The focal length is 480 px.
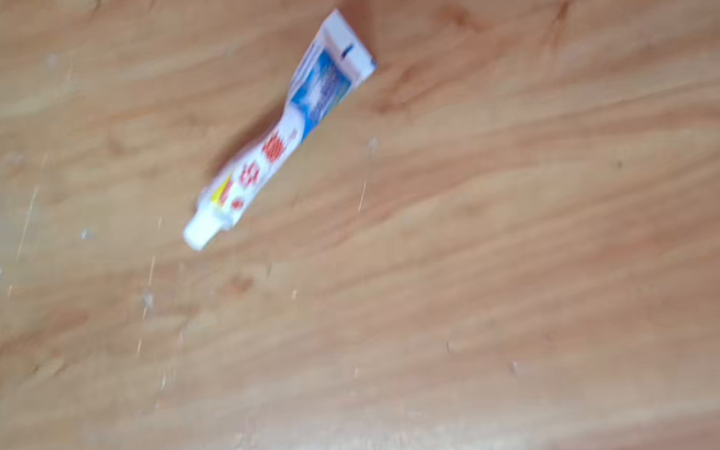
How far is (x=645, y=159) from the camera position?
205 millimetres

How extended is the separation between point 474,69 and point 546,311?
0.325 ft

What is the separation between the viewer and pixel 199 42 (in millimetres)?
214

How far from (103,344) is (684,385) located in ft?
0.855

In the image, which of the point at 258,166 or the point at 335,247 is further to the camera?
the point at 335,247

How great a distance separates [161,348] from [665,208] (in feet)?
0.743

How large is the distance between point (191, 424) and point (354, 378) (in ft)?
0.272

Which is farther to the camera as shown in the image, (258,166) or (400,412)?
(400,412)

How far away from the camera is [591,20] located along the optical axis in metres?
0.205

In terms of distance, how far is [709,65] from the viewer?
0.666ft

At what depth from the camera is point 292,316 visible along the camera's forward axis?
214 millimetres

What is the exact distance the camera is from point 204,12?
8.39 inches

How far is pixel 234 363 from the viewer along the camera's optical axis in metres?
0.216

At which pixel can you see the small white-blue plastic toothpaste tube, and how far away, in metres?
(281, 133), 0.191 metres

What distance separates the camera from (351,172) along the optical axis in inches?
8.33

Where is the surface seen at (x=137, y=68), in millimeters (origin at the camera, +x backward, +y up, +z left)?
(-215, 66, 102)

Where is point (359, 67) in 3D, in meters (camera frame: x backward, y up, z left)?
(-0.200, 0.058, 0.002)
